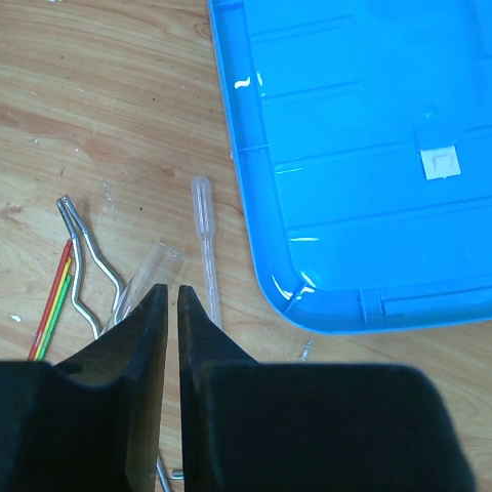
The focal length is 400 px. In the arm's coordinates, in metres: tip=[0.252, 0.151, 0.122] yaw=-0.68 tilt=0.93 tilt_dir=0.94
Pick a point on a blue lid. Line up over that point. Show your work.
Blue lid: at (377, 154)
Spot straight below the gripper: (191, 284)
Error right in the picture ≈ 0.114 m
Error up in the picture ≈ 0.080 m
Picture right, in the arm's axes = (cos(yaw), sin(yaw)) = (cos(-0.68), sin(-0.68)) = (0.778, -0.629)
Picture up, in the arm's axes = (-sin(yaw), cos(yaw)) = (0.629, 0.778)
Move = error right × picture right + error up × picture up = 0.114 × (0.778, -0.629) + 0.080 × (0.629, 0.778) = (0.139, -0.009) m
Target = tip + move = (0.252, 0.151) + (0.139, -0.009) = (0.391, 0.142) m
Length of the move = √(0.139² + (-0.009)²) = 0.139 m
Lined up already (within 0.02 m)? 0.139 ≥ 0.02, so no
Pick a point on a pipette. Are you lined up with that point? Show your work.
Pipette: at (203, 246)
Spot straight below the gripper: (191, 284)
Error right in the picture ≈ 0.008 m
Error up in the picture ≈ 0.024 m
Picture right, in the arm's axes = (cos(yaw), sin(yaw)) = (cos(-0.68), sin(-0.68)) = (0.778, -0.629)
Picture up, in the arm's axes = (-sin(yaw), cos(yaw)) = (0.629, 0.778)
Move = error right × picture right + error up × picture up = 0.008 × (0.778, -0.629) + 0.024 × (0.629, 0.778) = (0.021, 0.014) m
Target = tip + move = (0.252, 0.151) + (0.021, 0.014) = (0.273, 0.165) m
Length of the move = √(0.021² + 0.014²) = 0.025 m
Lined up (within 0.02 m)? 0.025 ≥ 0.02, so no
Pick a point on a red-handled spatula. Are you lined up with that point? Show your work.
Red-handled spatula: at (58, 274)
Spot straight below the gripper: (191, 284)
Error right in the picture ≈ -0.087 m
Error up in the picture ≈ 0.006 m
Picture right, in the arm's axes = (cos(yaw), sin(yaw)) = (cos(-0.68), sin(-0.68)) = (0.778, -0.629)
Picture up, in the arm's axes = (-sin(yaw), cos(yaw)) = (0.629, 0.778)
Move = error right × picture right + error up × picture up = -0.087 × (0.778, -0.629) + 0.006 × (0.629, 0.778) = (-0.064, 0.059) m
Target = tip + move = (0.252, 0.151) + (-0.064, 0.059) = (0.188, 0.210) m
Length of the move = √((-0.064)² + 0.059²) = 0.087 m
Lined up (within 0.02 m)? 0.087 ≥ 0.02, so no
